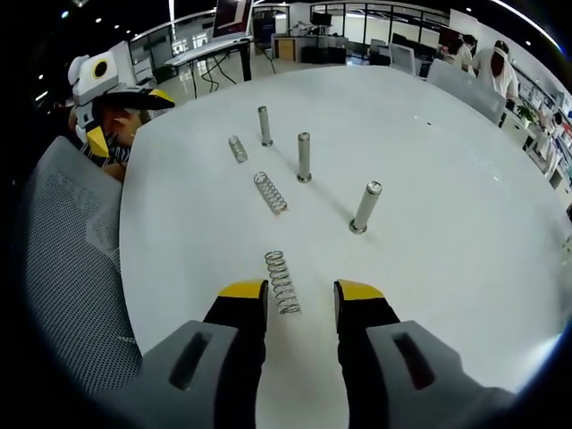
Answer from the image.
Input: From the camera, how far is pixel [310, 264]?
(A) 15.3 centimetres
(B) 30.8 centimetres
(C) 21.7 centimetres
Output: (A) 15.3 centimetres
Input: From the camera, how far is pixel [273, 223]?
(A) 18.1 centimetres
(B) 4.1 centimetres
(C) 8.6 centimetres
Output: (A) 18.1 centimetres
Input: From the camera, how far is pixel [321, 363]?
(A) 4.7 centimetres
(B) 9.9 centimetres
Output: (B) 9.9 centimetres
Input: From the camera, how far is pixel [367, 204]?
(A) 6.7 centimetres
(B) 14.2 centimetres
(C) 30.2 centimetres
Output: (B) 14.2 centimetres
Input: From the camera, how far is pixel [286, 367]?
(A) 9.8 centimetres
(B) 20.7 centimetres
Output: (A) 9.8 centimetres
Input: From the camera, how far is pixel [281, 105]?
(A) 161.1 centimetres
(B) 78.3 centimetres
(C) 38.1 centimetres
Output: (C) 38.1 centimetres
